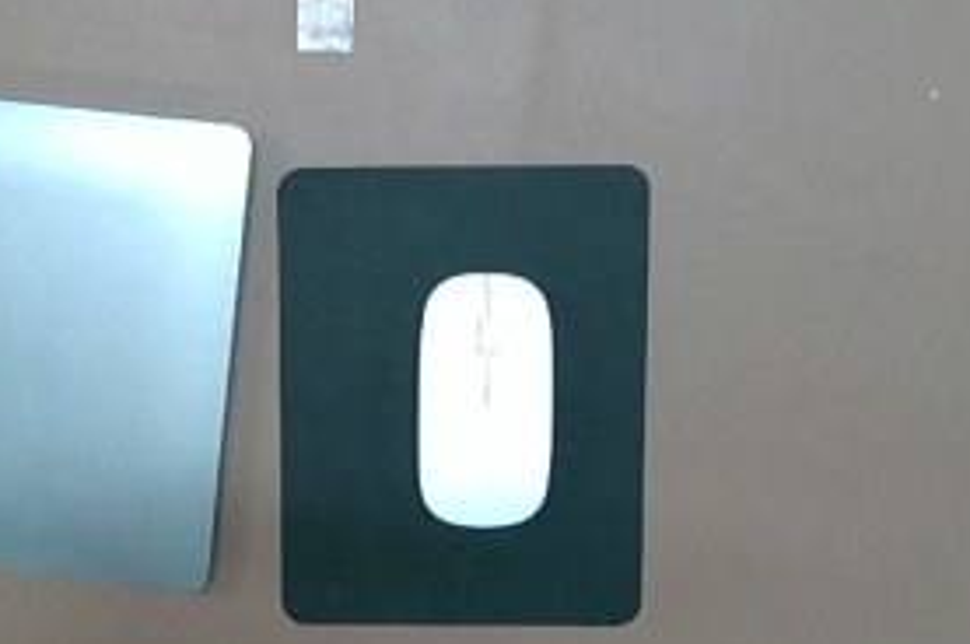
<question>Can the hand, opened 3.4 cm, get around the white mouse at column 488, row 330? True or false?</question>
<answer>False.</answer>
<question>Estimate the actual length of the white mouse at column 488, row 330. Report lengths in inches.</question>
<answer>4.5 in.</answer>
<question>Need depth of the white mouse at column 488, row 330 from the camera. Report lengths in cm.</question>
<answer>60.5 cm.</answer>
